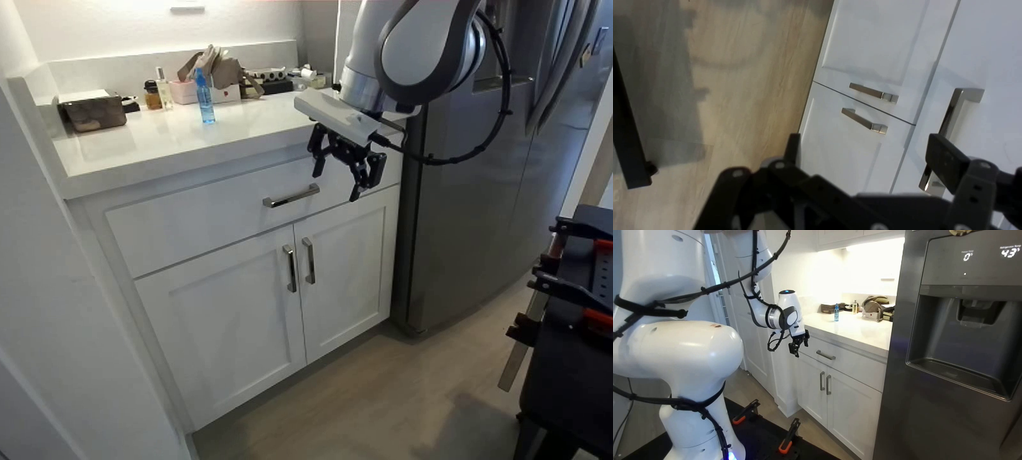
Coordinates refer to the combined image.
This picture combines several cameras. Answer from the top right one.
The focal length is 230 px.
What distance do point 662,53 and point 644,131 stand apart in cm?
29.4

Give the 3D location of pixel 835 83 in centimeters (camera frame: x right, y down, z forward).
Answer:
(4.8, -9.5, 69.5)

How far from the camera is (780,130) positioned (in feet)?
3.380

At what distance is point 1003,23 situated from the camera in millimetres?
281

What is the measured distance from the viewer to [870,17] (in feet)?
1.911

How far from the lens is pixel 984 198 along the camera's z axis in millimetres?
86

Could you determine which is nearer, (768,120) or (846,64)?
(846,64)

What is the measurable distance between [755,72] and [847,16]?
0.421m

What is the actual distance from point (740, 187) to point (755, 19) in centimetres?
89.7

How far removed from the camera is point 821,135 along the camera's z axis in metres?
0.726

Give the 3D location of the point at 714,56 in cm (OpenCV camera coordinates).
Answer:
(-38.9, -22.1, 86.8)

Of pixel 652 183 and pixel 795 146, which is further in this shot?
pixel 652 183

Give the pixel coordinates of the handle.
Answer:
(949, 112)

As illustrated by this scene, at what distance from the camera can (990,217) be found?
0.074 m

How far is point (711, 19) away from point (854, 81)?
590 millimetres

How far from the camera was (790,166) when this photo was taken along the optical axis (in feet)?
0.375

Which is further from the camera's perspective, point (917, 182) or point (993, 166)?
point (917, 182)

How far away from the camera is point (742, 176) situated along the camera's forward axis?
104mm
